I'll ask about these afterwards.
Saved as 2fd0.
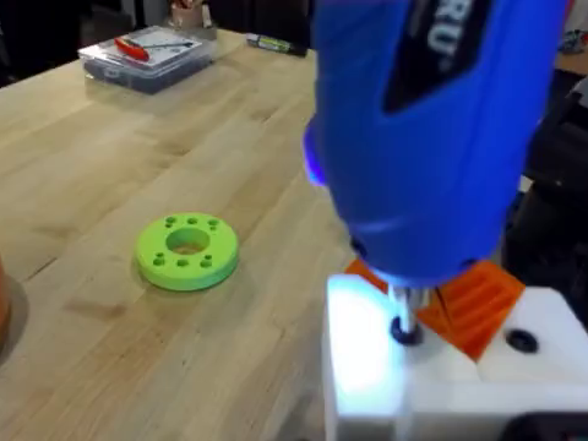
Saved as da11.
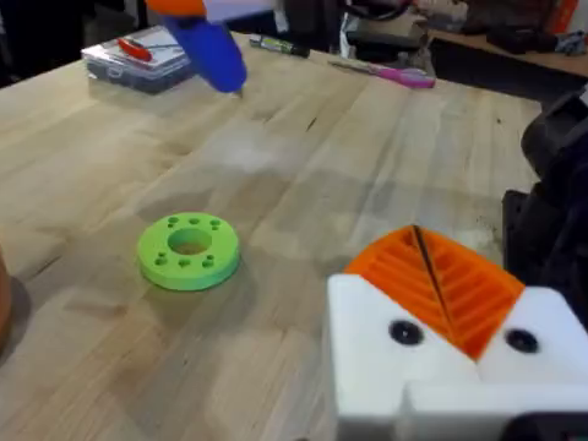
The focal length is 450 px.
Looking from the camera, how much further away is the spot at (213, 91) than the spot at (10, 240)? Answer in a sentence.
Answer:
I'd say 12.4 inches.
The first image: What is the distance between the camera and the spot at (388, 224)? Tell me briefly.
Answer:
About 3.7 inches from the camera.
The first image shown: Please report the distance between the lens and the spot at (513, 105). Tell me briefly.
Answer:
About 3.1 inches from the camera.
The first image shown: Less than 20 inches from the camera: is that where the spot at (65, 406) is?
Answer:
Yes.
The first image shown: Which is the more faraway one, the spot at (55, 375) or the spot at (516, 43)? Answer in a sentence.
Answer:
I think the spot at (55, 375).
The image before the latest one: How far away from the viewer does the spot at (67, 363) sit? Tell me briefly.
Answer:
Somewhere near 12.3 inches.
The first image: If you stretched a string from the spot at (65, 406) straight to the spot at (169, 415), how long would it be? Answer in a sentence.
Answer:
I'd say 2.6 inches.
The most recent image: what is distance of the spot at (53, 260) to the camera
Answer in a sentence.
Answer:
It's roughly 15.3 inches from the lens.
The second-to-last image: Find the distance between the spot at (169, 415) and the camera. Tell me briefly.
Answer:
11.4 inches from the camera.
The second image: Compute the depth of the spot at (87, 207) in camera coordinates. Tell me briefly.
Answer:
17.8 inches.
